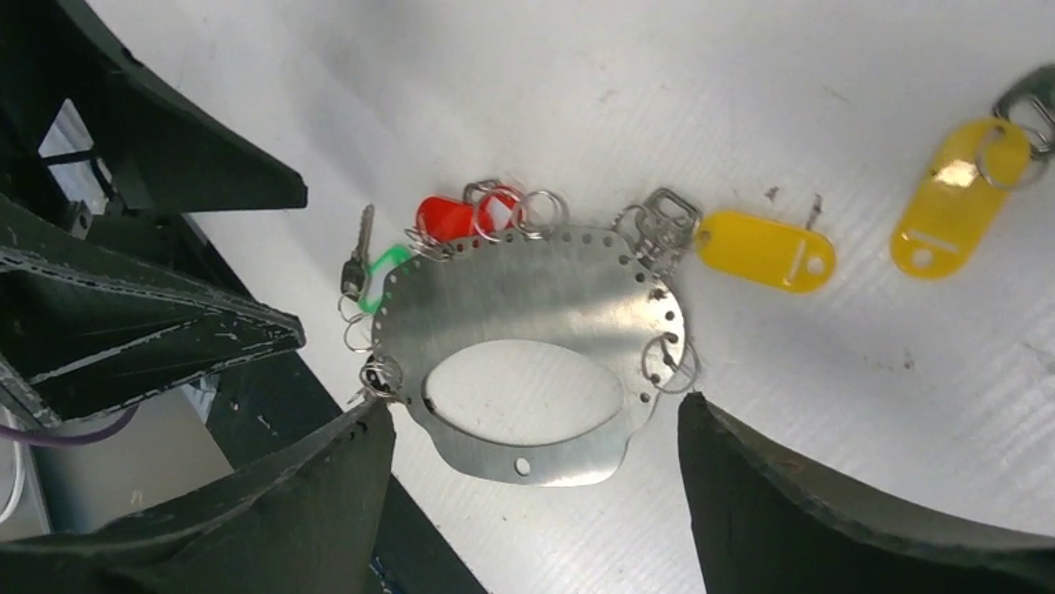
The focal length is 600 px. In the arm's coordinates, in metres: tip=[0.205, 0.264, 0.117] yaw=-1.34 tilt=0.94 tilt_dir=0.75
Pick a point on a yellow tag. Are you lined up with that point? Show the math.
Yellow tag: pixel (953, 207)
Going straight down, the gripper lands at: (680, 358)
Offset right in the image ≈ 0.086 m
Offset up in the image ≈ 0.053 m
Image right, in the arm's axes = (cos(yaw), sin(yaw)) = (cos(-1.34), sin(-1.34)) = (0.229, -0.973)
Image up, in the arm's axes = (-sin(yaw), cos(yaw)) = (0.973, 0.229)
Move = offset right × image right + offset up × image up = 0.086 × (0.229, -0.973) + 0.053 × (0.973, 0.229) = (0.071, -0.072) m
Target = tip + move = (0.205, 0.264) + (0.071, -0.072) = (0.276, 0.192) m
Distance to move = √(0.071² + (-0.072)²) = 0.101 m
Lined up (within 0.02 m)? 0.101 ≥ 0.02, so no
